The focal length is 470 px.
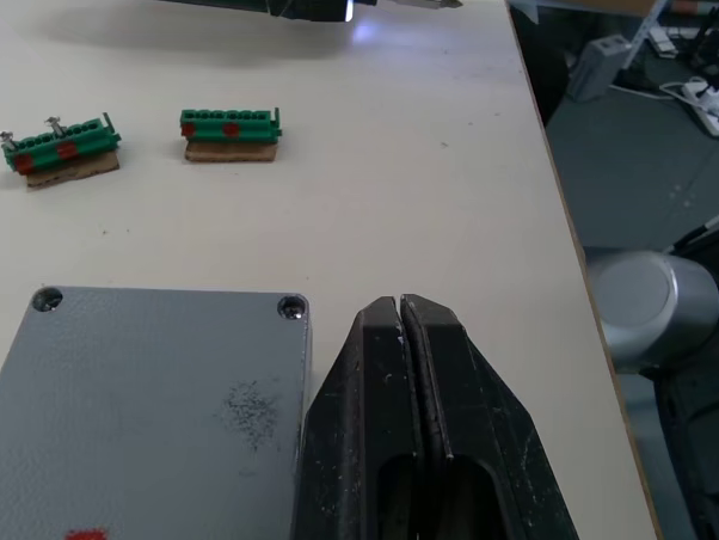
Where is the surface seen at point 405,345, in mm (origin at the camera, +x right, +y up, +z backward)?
(7, -12, -75)

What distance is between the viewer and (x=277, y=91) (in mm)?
265

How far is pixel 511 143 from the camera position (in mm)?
258

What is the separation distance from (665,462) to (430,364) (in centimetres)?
33.0

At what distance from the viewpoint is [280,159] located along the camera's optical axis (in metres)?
0.239

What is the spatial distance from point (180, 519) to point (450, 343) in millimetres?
73

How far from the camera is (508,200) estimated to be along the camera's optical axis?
0.234m

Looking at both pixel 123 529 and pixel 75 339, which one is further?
pixel 75 339

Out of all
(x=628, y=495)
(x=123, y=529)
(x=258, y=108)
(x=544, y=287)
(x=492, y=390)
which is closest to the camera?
(x=492, y=390)

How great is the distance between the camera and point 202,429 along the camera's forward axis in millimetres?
110

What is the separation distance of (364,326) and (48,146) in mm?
207

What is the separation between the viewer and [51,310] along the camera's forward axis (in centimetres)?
12.5

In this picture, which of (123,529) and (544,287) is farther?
(544,287)

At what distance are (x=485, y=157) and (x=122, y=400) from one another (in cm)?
20.7

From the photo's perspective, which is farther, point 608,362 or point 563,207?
point 563,207

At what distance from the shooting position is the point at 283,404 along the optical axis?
115 millimetres

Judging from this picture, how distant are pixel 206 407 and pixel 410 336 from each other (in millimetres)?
61

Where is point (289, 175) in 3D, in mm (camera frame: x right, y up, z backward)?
(-35, 47, -233)

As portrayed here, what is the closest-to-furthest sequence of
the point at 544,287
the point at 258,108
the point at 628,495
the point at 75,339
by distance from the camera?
the point at 75,339, the point at 628,495, the point at 544,287, the point at 258,108

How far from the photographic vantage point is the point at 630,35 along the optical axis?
4.206ft

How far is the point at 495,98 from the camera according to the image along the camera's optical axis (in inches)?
10.94

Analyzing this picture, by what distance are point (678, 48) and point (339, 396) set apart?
183.4 cm

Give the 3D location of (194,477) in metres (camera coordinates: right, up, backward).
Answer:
(-0.037, -0.047, -0.105)
